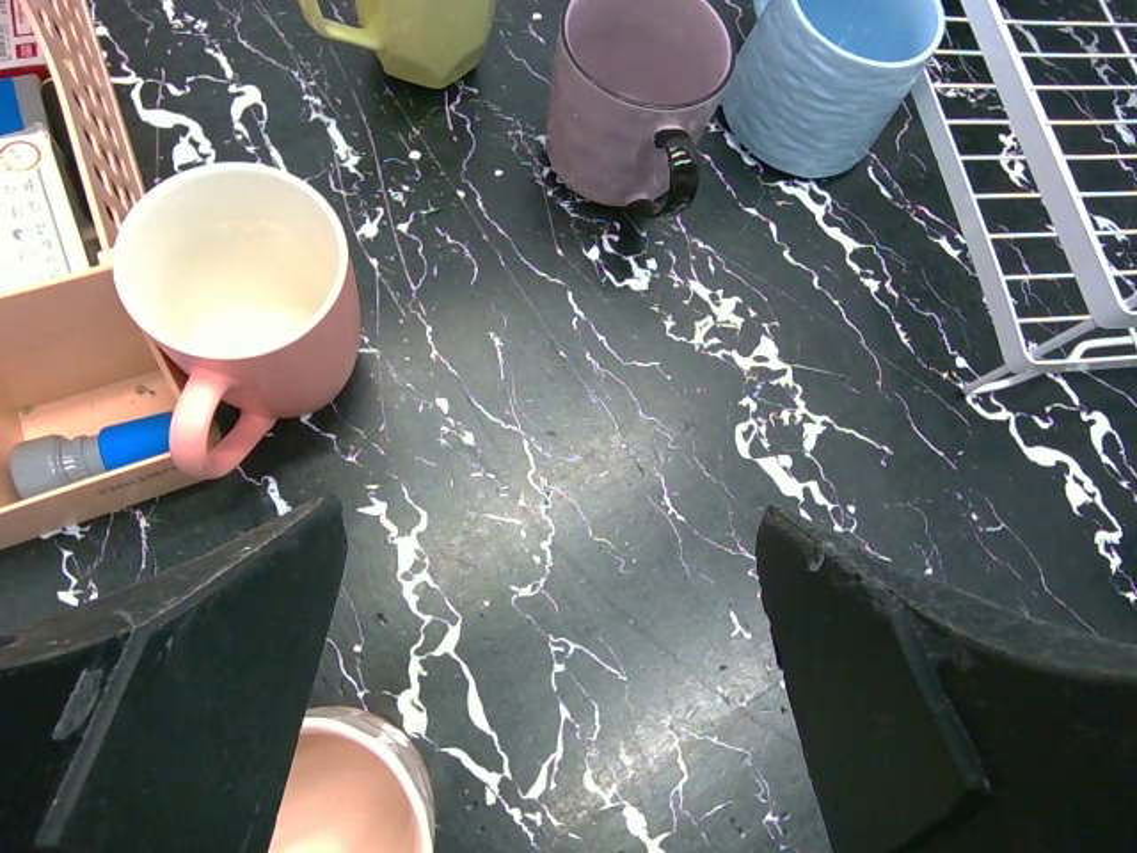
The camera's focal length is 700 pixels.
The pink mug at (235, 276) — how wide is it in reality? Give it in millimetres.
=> 72 millimetres, roughly.
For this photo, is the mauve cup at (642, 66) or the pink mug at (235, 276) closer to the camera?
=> The pink mug, it seems.
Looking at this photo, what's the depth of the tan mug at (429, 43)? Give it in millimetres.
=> 373 millimetres, roughly.
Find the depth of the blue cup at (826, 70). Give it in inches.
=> The camera is 14 inches from the blue cup at (826, 70).
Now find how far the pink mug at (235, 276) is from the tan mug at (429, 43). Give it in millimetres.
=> ~175 millimetres
